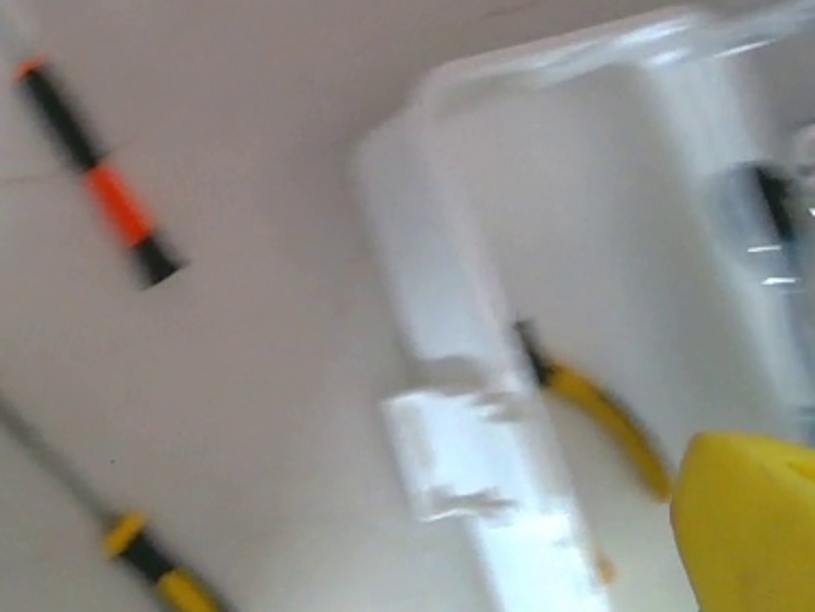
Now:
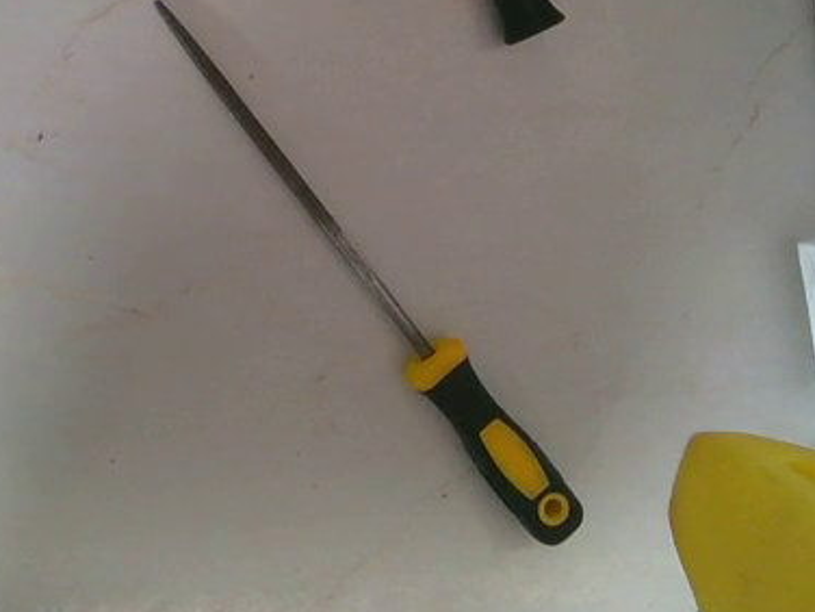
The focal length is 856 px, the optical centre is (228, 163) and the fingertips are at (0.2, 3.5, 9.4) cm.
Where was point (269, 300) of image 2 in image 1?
out of view
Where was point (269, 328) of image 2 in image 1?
out of view
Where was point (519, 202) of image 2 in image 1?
[174, 400]
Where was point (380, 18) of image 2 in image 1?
[56, 279]
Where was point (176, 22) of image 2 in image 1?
out of view
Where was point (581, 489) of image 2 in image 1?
out of view
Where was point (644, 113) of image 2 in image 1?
[259, 322]
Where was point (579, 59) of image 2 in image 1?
[207, 290]
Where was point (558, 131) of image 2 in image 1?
[197, 343]
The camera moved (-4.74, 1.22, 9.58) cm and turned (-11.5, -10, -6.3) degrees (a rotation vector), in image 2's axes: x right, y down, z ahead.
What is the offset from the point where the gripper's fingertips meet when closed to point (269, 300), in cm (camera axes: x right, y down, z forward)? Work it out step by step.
Same point in image 1: out of view, so can't triangulate
Depth ~ 21.6 cm
Right of the camera = (x - centre x) * depth / focal length = (269 - 228) * 21.6 / 856 = 1.0 cm
Down from the camera = (y - centre y) * depth / focal length = (300 - 163) * 21.6 / 856 = 3.5 cm
Offset = (right, down, depth) - fingertips = (1.0, 3.5, 21.6) - (0.2, 3.5, 9.4) = (0.8, 0.0, 12.2) cm
If I closed now, would that point be between the fingertips? no
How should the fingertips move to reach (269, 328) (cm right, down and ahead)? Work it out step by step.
Same point in image 1: out of view, so can't triangulate
Depth ~ 21.7 cm
Right of the camera = (x - centre x) * depth / focal length = (269 - 228) * 21.7 / 856 = 1.0 cm
Down from the camera = (y - centre y) * depth / focal length = (328 - 163) * 21.7 / 856 = 4.2 cm
Offset = (right, down, depth) - fingertips = (1.0, 4.2, 21.7) - (0.2, 3.5, 9.4) = (0.8, 0.7, 12.3) cm
If I closed now, would that point be between the fingertips? no
